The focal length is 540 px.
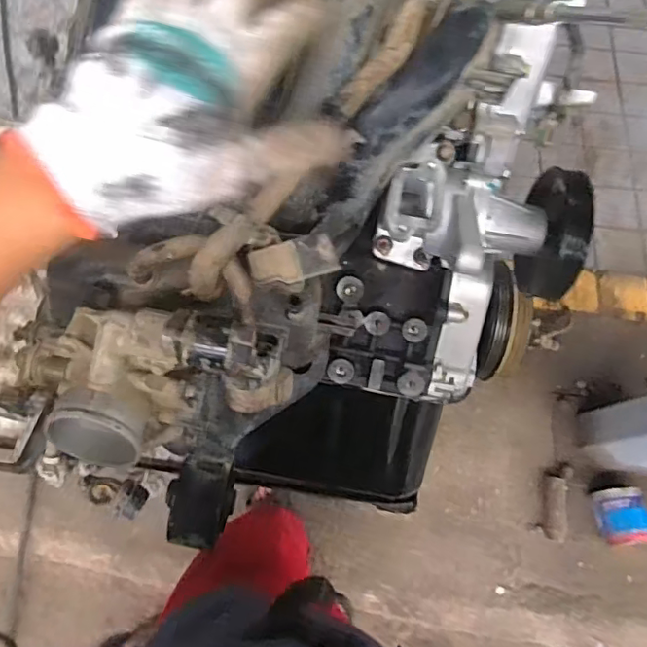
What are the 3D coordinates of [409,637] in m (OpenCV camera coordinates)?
(0.199, 0.726, 1.445)

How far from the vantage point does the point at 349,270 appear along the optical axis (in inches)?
20.13

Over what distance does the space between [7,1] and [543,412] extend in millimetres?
2346

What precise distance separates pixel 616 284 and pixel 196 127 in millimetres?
1758

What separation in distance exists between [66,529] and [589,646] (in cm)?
130.5

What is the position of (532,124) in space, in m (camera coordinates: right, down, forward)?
(0.182, -0.179, 0.460)

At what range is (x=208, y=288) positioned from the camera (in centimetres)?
34.4

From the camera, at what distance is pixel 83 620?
143.9 cm

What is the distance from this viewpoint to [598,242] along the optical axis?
1848 mm

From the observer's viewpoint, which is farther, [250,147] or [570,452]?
[570,452]

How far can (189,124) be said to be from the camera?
248 mm

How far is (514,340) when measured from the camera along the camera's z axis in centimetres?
152.9

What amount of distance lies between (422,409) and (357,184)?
0.27 m

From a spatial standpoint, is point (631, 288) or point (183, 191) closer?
point (183, 191)

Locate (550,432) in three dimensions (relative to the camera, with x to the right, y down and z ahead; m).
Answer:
(0.600, 0.266, 1.538)

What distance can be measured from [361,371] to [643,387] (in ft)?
4.48

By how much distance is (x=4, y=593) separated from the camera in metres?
1.47

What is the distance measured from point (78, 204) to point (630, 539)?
158.9 cm

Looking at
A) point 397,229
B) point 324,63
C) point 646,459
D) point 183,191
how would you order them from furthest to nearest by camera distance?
point 646,459, point 397,229, point 324,63, point 183,191

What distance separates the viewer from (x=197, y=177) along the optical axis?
263 mm

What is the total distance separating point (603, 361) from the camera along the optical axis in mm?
1615

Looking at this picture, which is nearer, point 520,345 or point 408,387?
point 408,387

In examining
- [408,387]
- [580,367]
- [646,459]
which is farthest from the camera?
[580,367]
